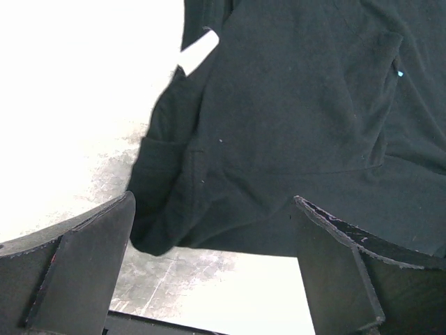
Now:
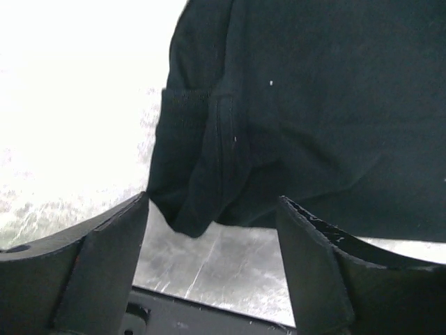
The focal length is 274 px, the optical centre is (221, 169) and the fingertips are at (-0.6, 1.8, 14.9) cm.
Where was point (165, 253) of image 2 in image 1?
[128, 275]
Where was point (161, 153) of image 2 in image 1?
[137, 185]
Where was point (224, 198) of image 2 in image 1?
[190, 223]
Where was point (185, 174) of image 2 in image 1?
[154, 205]
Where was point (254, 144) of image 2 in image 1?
[210, 185]
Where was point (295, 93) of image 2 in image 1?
[236, 149]
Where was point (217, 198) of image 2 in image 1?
[187, 223]
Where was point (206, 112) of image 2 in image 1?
[180, 160]
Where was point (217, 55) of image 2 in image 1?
[190, 120]
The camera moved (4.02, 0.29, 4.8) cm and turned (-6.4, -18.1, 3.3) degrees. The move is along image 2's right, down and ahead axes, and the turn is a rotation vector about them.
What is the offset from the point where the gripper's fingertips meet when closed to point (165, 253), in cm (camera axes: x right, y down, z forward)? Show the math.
Match in image 1: (128, 275)
Lens distortion: small
Without the rotation = (128, 275) rotated by (6.4, 18.1, -3.3) degrees = (224, 239)
Parallax in x = 224 - 165 = 59 px
Pixels from centre = 224 - 221 = 3 px
Depth = (focal length × move right - pixels from centre × move ahead) / parallax = (274 × 4.02 - 3 × 4.8) / 59 = (1101.48 - 14.4) / 59 = 1087.08 / 59 = 18.4 cm
Right of the camera = (x - centre x) × depth / focal length = (165 - 221) × 18.4 / 274 = -3.8 cm
Down from the camera = (y - centre y) × depth / focal length = (253 - 169) × 18.4 / 274 = 5.6 cm
Offset = (right, down, depth) - fingertips = (-3.8, 5.6, 18.4) - (-0.6, 1.8, 14.9) = (-3.2, 3.8, 3.5) cm
Between the fingers? no
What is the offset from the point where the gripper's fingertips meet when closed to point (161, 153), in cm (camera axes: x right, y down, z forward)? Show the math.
Match in image 1: (137, 185)
Lens distortion: small
Without the rotation = (137, 185) rotated by (6.4, 18.1, -3.3) degrees = (226, 156)
Parallax in x = 226 - 161 = 65 px
Pixels from centre = 226 - 221 = 5 px
Depth = (focal length × move right - pixels from centre × move ahead) / parallax = (274 × 4.02 - 5 × 4.8) / 65 = (1101.48 - 24) / 65 = 1077.48 / 65 = 16.6 cm
Right of the camera = (x - centre x) × depth / focal length = (161 - 221) × 16.6 / 274 = -3.6 cm
Down from the camera = (y - centre y) × depth / focal length = (153 - 169) × 16.6 / 274 = -1.0 cm
Offset = (right, down, depth) - fingertips = (-3.6, -1.0, 16.6) - (-0.6, 1.8, 14.9) = (-3.0, -2.8, 1.7) cm
Between the fingers? no
